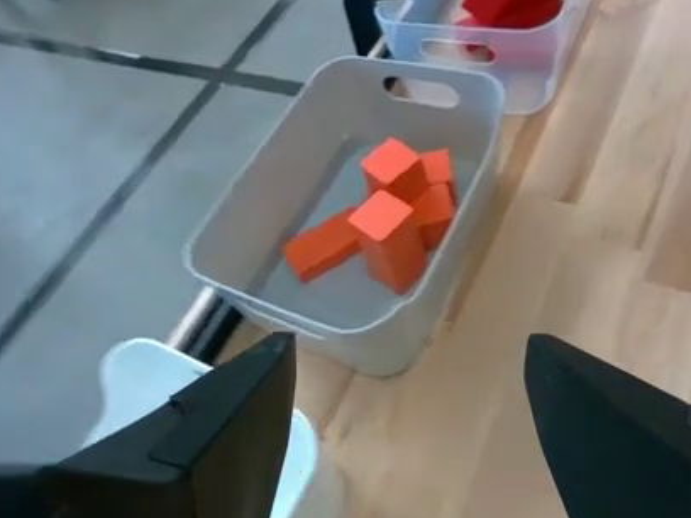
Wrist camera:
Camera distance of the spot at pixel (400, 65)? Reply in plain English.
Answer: Looks like 14.7 in.
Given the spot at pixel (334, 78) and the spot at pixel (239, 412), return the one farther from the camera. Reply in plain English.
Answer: Farther: the spot at pixel (334, 78)
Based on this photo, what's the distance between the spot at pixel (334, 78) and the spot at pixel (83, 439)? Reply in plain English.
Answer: I get 49.5 in.
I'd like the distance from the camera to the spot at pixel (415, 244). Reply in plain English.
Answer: Looks like 13.3 in.
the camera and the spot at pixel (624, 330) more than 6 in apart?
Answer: yes
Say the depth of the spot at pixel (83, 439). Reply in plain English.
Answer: 52.5 in from the camera.
